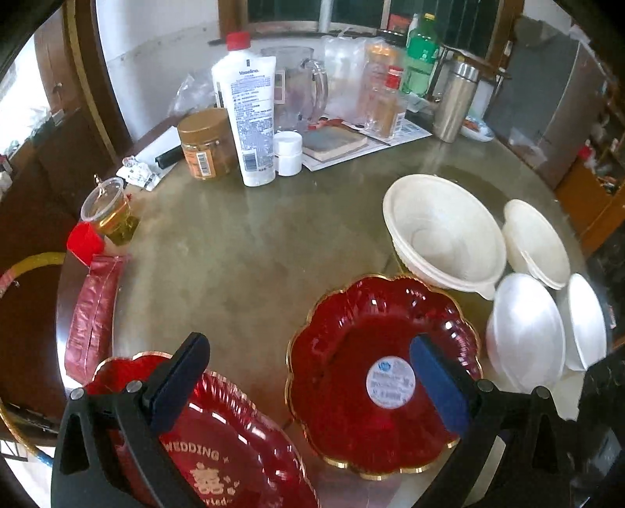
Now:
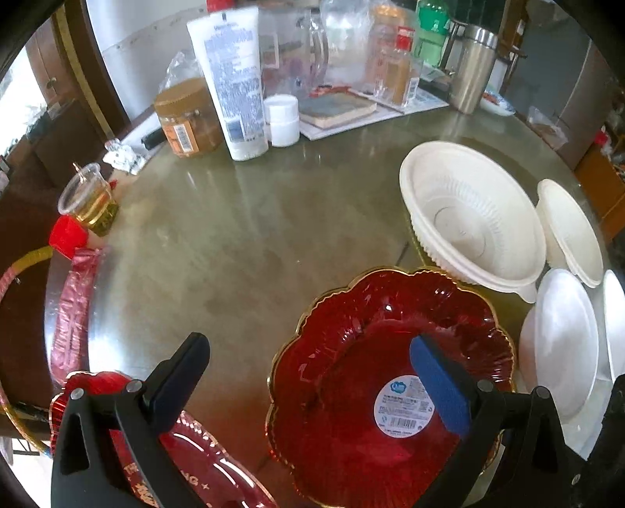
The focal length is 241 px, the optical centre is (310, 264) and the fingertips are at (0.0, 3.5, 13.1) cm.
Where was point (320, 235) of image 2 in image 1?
[318, 248]
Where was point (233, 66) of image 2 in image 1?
[253, 107]
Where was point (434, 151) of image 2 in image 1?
[412, 183]
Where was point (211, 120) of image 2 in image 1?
[226, 149]
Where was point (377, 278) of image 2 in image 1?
[366, 282]
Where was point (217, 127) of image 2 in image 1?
[232, 156]
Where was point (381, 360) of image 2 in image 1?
[370, 345]
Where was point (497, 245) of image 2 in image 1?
[464, 257]
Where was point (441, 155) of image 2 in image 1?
[419, 186]
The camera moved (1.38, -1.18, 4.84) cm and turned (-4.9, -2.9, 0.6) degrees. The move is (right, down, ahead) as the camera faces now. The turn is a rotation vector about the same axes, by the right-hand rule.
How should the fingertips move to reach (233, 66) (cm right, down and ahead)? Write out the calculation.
Same point in image 1: (253, 107)
Lens distortion: too large to triangulate
Estimated depth ~ 14.1 cm
Right of the camera ~ -6.3 cm
Down from the camera ~ -16.3 cm
Offset = (right, down, depth) - fingertips = (-6.3, -16.3, 14.1) - (0.0, 3.5, 13.1) = (-6.3, -19.8, 1.0) cm
Between the fingers? no
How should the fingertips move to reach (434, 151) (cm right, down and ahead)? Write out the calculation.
Same point in image 1: (412, 183)
Lens distortion: too large to triangulate
Estimated depth ~ 17.5 cm
Right of the camera ~ 10.9 cm
Down from the camera ~ -9.9 cm
Offset = (right, down, depth) - fingertips = (10.9, -9.9, 17.5) - (0.0, 3.5, 13.1) = (10.9, -13.4, 4.4) cm
Between the fingers? no
